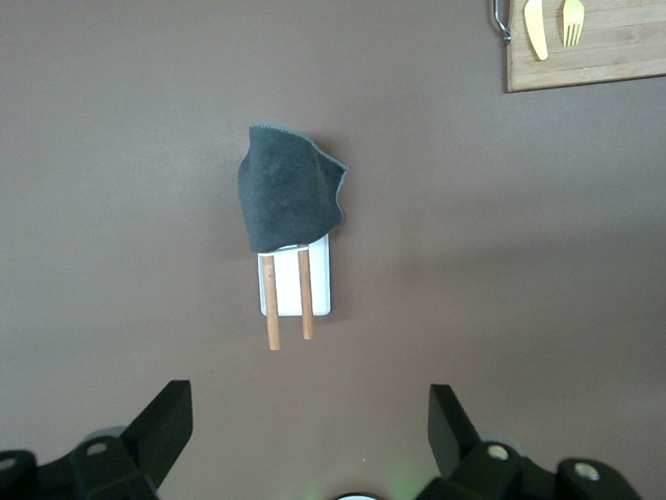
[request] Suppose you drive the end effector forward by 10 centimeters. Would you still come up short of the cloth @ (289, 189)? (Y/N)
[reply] Y
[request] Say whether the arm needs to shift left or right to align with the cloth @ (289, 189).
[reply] left
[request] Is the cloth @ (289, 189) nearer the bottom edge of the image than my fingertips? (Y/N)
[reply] N
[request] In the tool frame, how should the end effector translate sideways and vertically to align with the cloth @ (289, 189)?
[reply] left 4.4 centimeters / up 11.1 centimeters
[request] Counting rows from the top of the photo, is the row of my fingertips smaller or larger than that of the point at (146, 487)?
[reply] smaller
